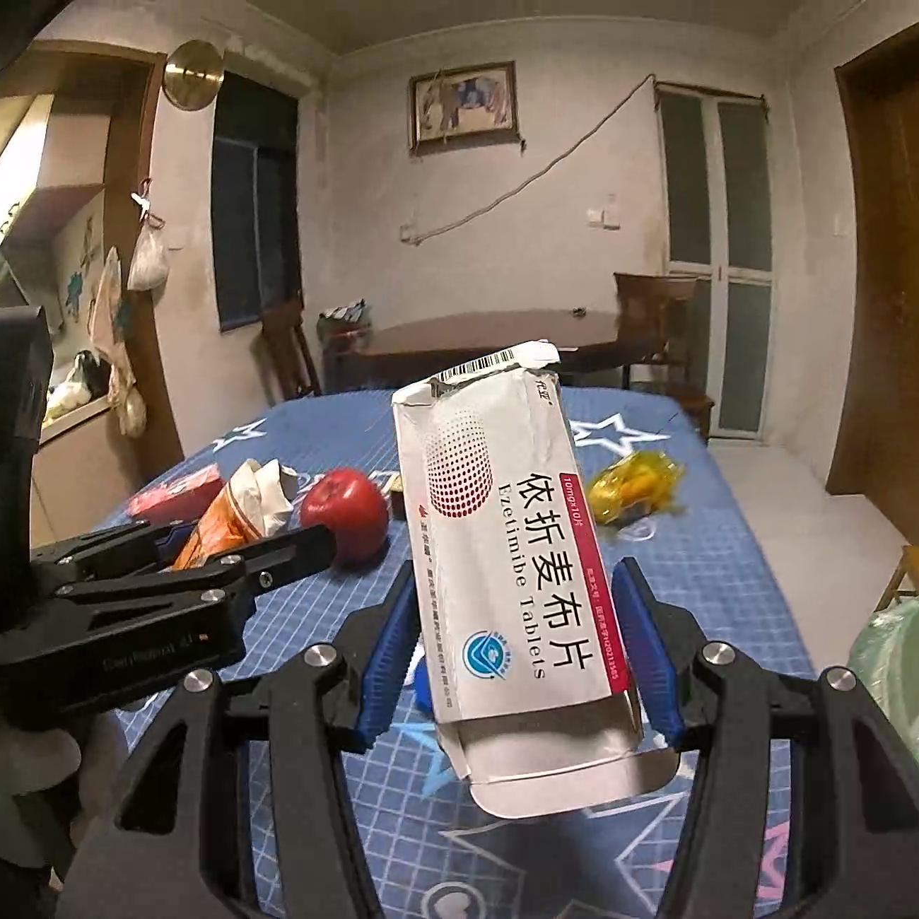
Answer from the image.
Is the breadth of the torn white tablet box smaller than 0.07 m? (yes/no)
Yes.

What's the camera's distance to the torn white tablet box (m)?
About 0.101 m.

